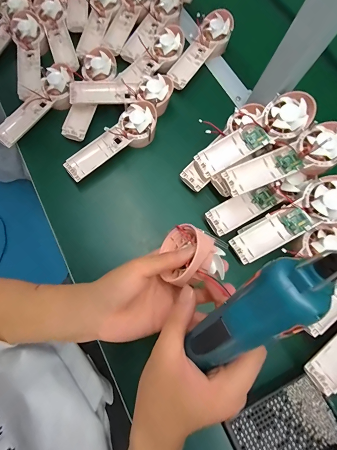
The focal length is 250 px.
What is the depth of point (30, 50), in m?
0.460
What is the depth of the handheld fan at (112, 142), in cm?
42.6
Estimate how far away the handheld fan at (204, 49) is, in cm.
47.6
